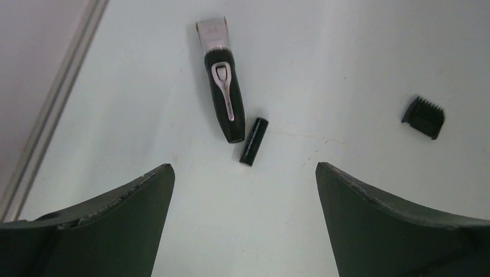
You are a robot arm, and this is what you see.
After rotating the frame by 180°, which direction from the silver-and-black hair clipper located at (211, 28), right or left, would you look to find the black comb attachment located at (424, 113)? Left
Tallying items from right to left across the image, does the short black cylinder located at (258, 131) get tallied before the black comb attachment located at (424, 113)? No
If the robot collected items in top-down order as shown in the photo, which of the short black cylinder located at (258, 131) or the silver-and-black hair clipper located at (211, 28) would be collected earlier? The silver-and-black hair clipper
